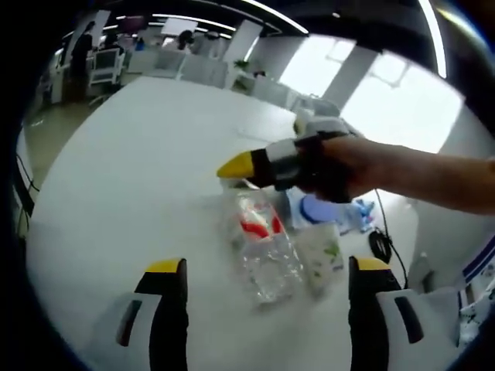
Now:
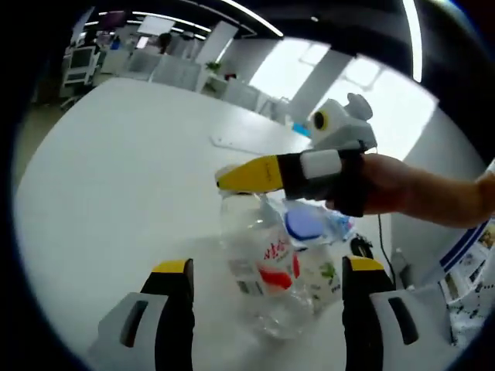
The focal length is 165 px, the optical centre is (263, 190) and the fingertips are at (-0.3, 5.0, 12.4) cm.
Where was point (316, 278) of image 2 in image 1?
[318, 254]
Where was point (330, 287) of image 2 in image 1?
[332, 266]
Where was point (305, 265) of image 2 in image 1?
[308, 241]
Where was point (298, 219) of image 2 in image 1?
[313, 205]
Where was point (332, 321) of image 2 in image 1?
[335, 308]
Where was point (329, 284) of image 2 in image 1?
[331, 263]
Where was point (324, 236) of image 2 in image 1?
[340, 223]
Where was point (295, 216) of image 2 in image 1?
[311, 202]
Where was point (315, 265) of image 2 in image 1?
[318, 241]
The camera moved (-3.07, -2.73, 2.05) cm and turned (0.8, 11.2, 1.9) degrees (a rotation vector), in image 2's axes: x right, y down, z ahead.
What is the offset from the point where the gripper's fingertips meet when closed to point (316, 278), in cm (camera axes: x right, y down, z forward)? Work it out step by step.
In image 1: (318, 254)
Lens distortion: too large to triangulate
Estimated depth ≈ 17.3 cm
Right of the camera ≈ 6.6 cm
Down from the camera ≈ 10.8 cm
From the fingertips = (right, down, depth) − fingertips = (6.6, 10.8, 17.3) − (-0.3, 5.0, 12.4) = (6.9, 5.8, 4.9) cm
If I closed now, would that point be between the fingertips? no
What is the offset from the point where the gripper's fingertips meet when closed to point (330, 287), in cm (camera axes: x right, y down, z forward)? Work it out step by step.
In image 1: (332, 266)
Lens distortion: too large to triangulate
Estimated depth ≈ 16.5 cm
Right of the camera ≈ 8.4 cm
Down from the camera ≈ 12.1 cm
From the fingertips = (right, down, depth) − fingertips = (8.4, 12.1, 16.5) − (-0.3, 5.0, 12.4) = (8.7, 7.1, 4.1) cm
If I closed now, would that point be between the fingertips? no
